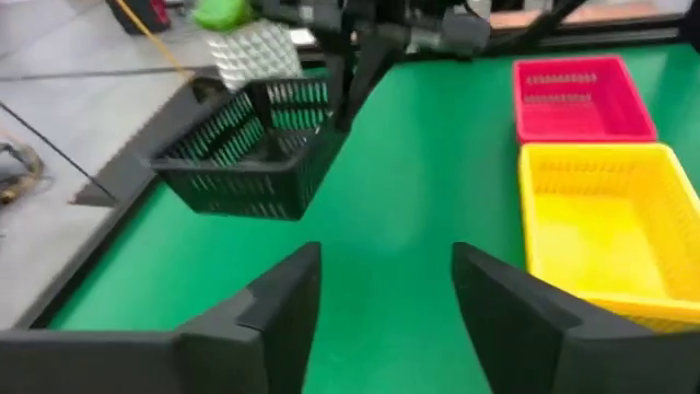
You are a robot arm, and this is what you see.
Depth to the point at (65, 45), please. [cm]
About 400.9 cm
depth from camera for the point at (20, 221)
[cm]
About 195.6 cm
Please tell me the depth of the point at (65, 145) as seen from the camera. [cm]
About 248.8 cm
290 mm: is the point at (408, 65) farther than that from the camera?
Yes
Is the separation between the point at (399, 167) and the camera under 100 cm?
Yes
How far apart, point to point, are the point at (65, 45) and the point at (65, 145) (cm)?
About 240.4 cm
